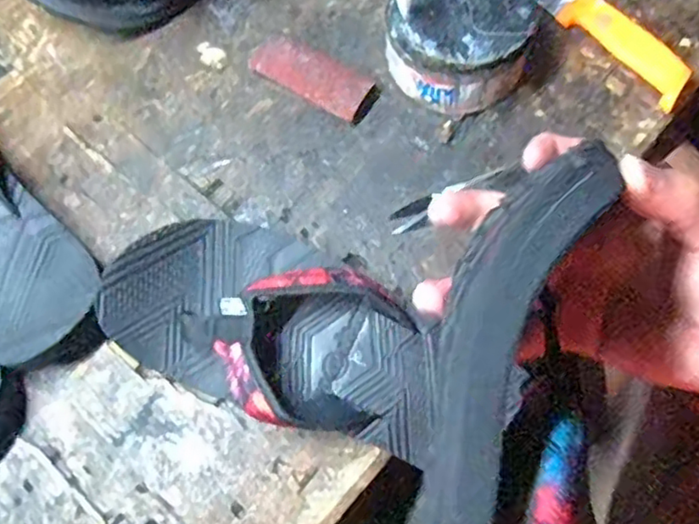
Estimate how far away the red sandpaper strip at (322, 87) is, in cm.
47.9
